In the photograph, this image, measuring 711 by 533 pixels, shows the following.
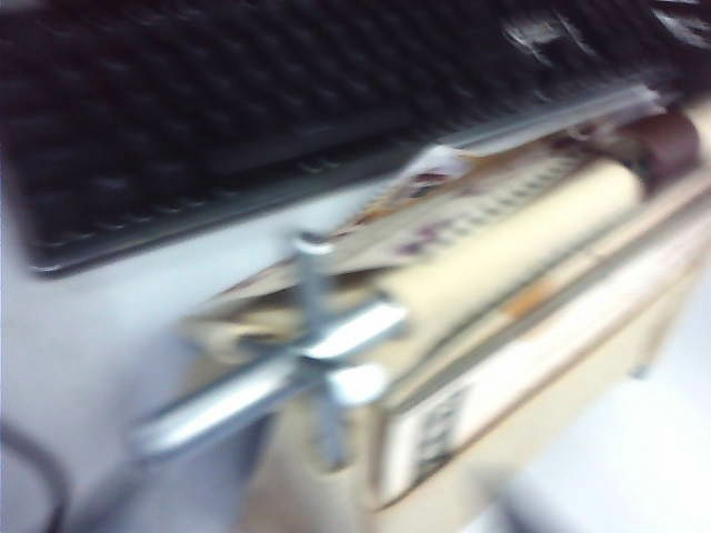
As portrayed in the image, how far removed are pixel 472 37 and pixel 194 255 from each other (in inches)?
7.67

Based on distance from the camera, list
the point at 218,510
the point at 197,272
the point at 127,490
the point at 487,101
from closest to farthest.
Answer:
the point at 127,490 → the point at 218,510 → the point at 197,272 → the point at 487,101

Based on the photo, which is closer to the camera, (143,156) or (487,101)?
(143,156)

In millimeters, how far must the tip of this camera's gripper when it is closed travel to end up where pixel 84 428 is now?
135

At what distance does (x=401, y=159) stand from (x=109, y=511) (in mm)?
215

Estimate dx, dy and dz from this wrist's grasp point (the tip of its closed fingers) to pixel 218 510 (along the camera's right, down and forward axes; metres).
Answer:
(-0.045, 0.052, 0.093)

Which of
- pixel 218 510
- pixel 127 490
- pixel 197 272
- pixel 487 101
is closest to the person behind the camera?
pixel 127 490

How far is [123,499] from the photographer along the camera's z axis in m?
0.088

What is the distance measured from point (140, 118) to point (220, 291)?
8.0 centimetres

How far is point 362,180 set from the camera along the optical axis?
0.261 meters

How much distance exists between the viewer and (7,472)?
0.176 m

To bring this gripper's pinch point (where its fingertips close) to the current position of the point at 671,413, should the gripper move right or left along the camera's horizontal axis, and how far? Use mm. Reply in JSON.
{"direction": "right", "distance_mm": 165}

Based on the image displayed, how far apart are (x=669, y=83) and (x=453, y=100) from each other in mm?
201

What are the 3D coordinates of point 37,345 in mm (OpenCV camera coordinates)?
(-126, 30, 196)

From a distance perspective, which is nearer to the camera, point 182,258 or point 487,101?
point 182,258

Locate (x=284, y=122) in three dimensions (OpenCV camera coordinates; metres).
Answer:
(-0.037, -0.067, 0.232)

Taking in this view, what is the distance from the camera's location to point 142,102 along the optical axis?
0.213m

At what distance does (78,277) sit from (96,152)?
0.052 meters

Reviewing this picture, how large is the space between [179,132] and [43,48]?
0.211ft

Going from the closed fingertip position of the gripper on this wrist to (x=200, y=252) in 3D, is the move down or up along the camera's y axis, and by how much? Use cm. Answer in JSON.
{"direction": "up", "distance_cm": 4.5}

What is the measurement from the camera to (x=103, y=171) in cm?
20.0

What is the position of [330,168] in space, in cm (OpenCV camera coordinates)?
(-1.7, -4.9, 24.6)

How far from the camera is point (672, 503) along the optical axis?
236 millimetres

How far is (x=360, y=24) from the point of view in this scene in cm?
26.2

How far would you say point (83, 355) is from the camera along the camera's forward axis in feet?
0.649

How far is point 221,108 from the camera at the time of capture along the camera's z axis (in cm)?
22.3
